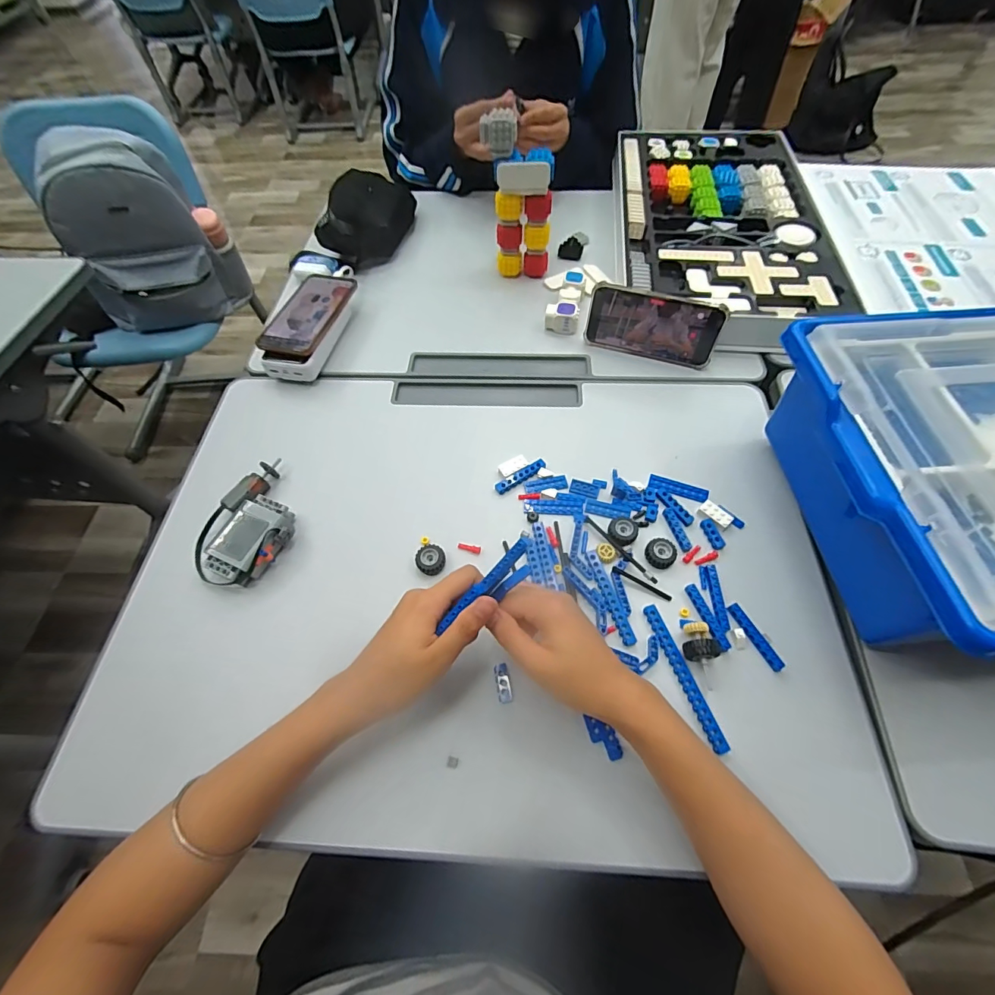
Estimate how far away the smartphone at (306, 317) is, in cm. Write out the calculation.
Edge pixels: (334, 277), (277, 356)
Physical size across the line of sight ≈ 13.0 cm
Apparent size = √((334 - 277)² + (356 - 277)²) = 97 px
Focal length ≈ 440 px
Depth = focal length × physical size / apparent size = 440 × 13.0 / 97 = 59.0 cm
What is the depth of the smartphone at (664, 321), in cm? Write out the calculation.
Edge pixels: (589, 310), (717, 339)
Physical size across the line of sight ≈ 16.6 cm
Apparent size = √((717 - 589)² + (339 - 310)²) = 131 px
Depth = focal length × physical size / apparent size = 440 × 16.6 / 131 = 55.8 cm
